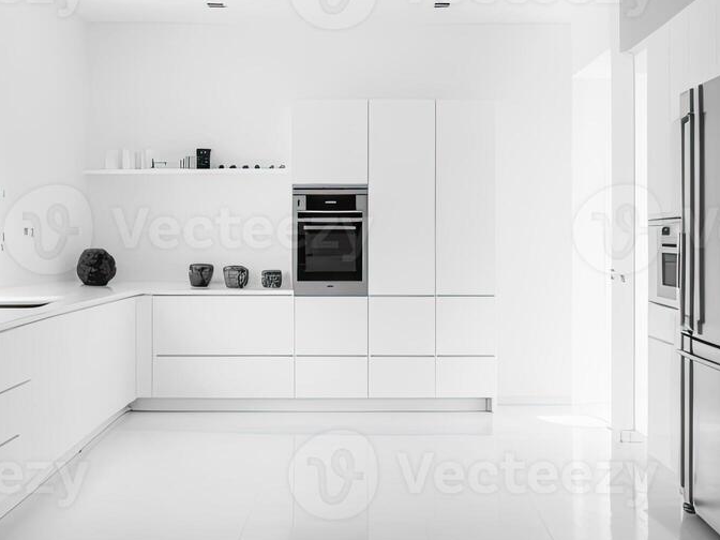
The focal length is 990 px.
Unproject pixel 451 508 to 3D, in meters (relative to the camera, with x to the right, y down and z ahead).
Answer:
(0.42, 1.10, 4.56)

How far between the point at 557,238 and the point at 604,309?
26.6 inches

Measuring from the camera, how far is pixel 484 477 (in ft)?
17.0

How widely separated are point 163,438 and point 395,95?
120 inches

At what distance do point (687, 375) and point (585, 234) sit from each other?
9.99ft

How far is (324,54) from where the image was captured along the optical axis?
7.43 meters

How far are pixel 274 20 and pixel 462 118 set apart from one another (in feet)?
5.35

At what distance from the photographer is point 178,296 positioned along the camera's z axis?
22.6 ft

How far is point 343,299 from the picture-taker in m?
6.90

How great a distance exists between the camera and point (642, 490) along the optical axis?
4.87 metres

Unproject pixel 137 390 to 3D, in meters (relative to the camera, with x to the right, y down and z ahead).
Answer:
(-1.51, 0.82, 6.85)

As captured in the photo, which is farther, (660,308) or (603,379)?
(603,379)

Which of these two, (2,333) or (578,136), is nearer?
(2,333)

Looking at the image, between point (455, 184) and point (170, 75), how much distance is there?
2351 mm

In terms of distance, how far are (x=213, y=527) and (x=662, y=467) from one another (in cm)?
246

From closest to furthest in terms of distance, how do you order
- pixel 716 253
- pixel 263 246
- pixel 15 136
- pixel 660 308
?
pixel 716 253 → pixel 660 308 → pixel 15 136 → pixel 263 246

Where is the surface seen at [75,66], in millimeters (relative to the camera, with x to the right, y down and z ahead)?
(-2036, -1458, 7222)

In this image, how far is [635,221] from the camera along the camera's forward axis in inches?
227

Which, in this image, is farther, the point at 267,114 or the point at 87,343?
the point at 267,114

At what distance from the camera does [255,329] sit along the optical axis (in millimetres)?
6909

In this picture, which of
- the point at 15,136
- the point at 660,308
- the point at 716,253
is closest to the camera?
the point at 716,253

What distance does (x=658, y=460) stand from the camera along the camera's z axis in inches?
199

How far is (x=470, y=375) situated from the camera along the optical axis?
6901mm
